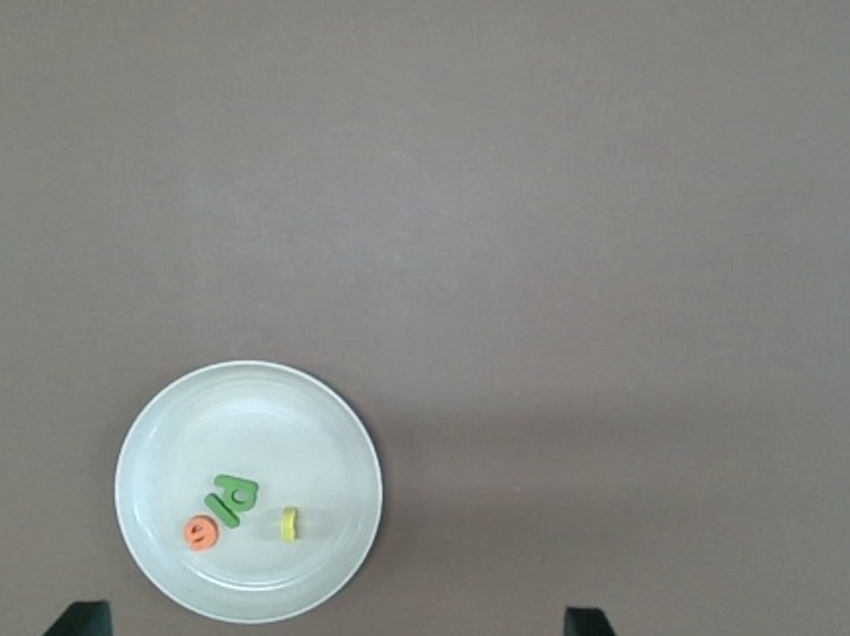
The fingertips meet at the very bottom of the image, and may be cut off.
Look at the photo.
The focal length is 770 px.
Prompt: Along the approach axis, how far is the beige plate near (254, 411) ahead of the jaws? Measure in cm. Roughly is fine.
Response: 42 cm

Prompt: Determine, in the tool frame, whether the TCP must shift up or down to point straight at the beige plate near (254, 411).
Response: down

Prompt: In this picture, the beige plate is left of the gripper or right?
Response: left

